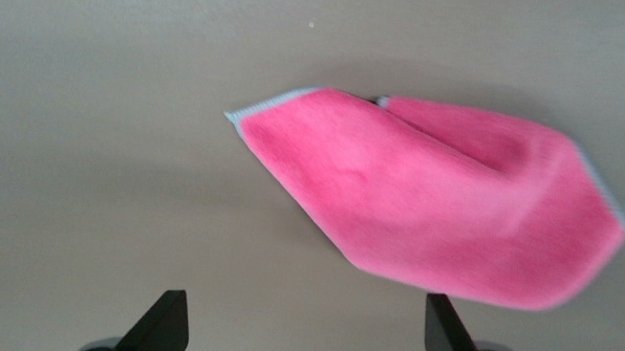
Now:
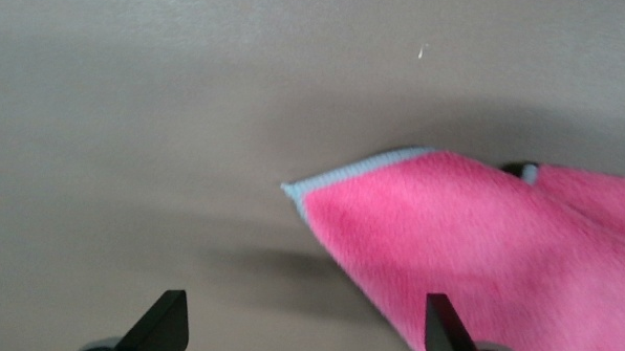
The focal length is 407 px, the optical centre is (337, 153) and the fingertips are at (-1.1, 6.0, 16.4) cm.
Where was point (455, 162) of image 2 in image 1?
[334, 95]
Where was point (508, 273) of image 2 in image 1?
[368, 166]
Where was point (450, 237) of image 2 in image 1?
[333, 145]
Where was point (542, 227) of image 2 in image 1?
[384, 133]
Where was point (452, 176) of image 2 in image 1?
[332, 104]
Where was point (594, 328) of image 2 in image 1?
[423, 200]
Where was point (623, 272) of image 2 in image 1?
[432, 160]
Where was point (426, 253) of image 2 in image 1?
[319, 156]
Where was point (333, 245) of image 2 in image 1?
[260, 153]
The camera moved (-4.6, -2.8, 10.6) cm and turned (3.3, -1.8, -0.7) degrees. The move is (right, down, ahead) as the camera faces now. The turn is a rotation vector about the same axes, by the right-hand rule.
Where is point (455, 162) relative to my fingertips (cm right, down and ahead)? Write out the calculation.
Match in image 1: (334, 95)
Lens distortion: small
With the camera's turn undone = (334, 95) rotated by (-3.3, 1.8, 0.7) degrees = (347, 119)
Shift in x = 347 - 455 = -108 px
Pixels from centre = 347 - 337 = 10 px
Depth = (focal length * move right - pixels from centre * move ahead) / shift = (407 * (-4.6) - 10 * 10.6) / (-108) = (-1872.2 - 106) / (-108) = -1978.2 / (-108) = 18.3 cm
Right of the camera = (x - centre x) * depth / focal length = (455 - 337) * 18.3 / 407 = 5.3 cm
Down from the camera = (y - centre y) * depth / focal length = (162 - 153) * 18.3 / 407 = 0.4 cm
From the fingertips = (right, down, depth) - fingertips = (5.3, 0.4, 18.3) - (-1.1, 6.0, 16.4) = (6.4, -5.6, 1.9) cm
Would the fingertips close on that exact spot? no
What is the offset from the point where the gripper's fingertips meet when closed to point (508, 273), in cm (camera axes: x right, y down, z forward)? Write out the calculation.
Match in image 1: (368, 166)
Lens distortion: small
With the camera's turn undone = (368, 166) rotated by (-3.3, 1.8, 0.7) degrees = (381, 190)
Shift in x = 381 - 508 = -127 px
Pixels from centre = 381 - 337 = 44 px
Depth = (focal length * move right - pixels from centre * move ahead) / shift = (407 * (-4.6) - 44 * 10.6) / (-127) = (-1872.2 - 466.4) / (-127) = -2338.6 / (-127) = 18.4 cm
Right of the camera = (x - centre x) * depth / focal length = (508 - 337) * 18.4 / 407 = 7.7 cm
Down from the camera = (y - centre y) * depth / focal length = (273 - 153) * 18.4 / 407 = 5.4 cm
From the fingertips = (right, down, depth) - fingertips = (7.7, 5.4, 18.4) - (-1.1, 6.0, 16.4) = (8.8, -0.6, 2.0) cm
Would the fingertips close on that exact spot? no
